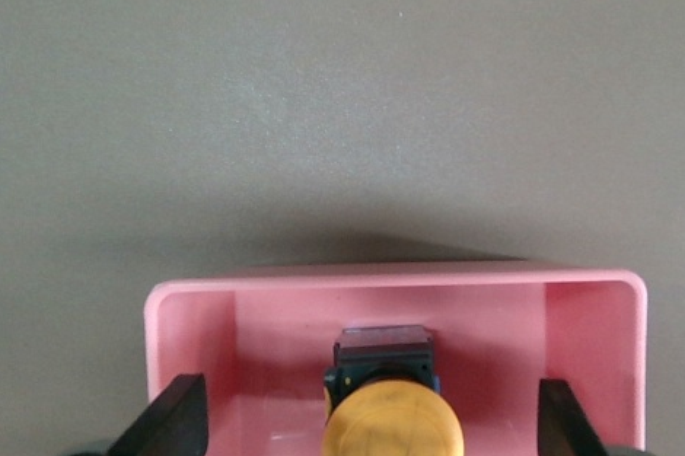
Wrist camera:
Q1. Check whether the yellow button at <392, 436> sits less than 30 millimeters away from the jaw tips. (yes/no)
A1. Yes.

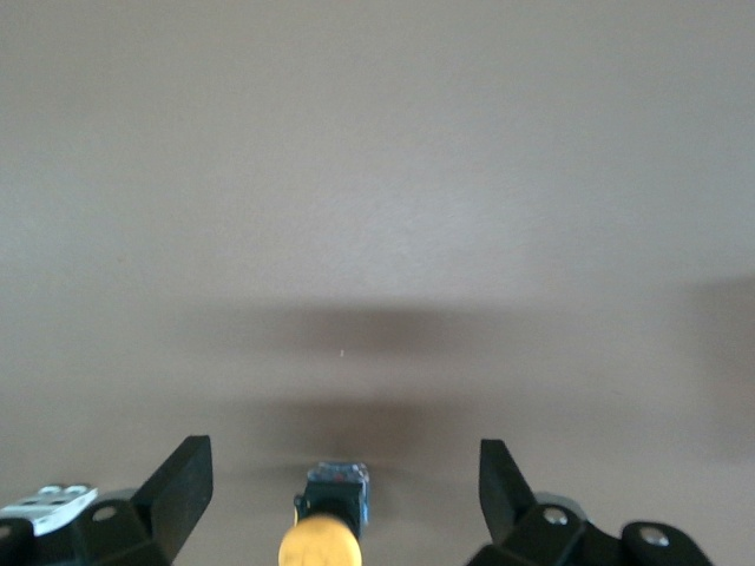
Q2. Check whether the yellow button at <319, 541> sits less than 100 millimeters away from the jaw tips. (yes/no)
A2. Yes.

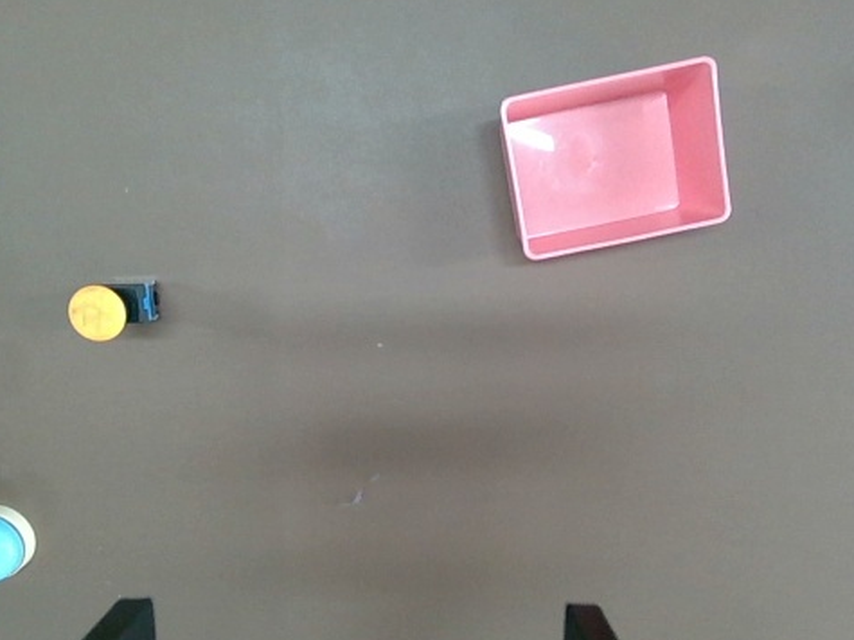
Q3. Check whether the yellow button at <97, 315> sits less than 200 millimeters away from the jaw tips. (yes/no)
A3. No.

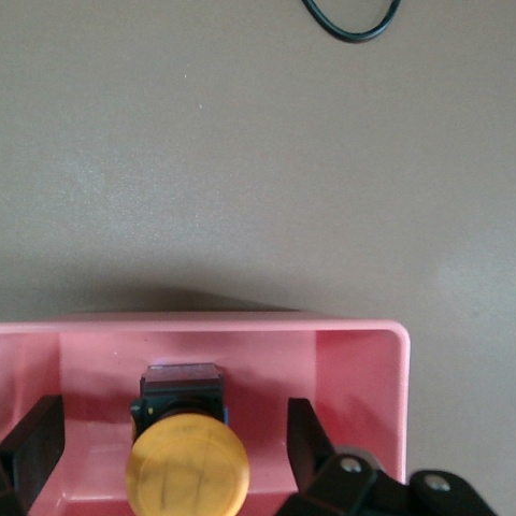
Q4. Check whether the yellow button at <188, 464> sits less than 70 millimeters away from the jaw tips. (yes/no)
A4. Yes.

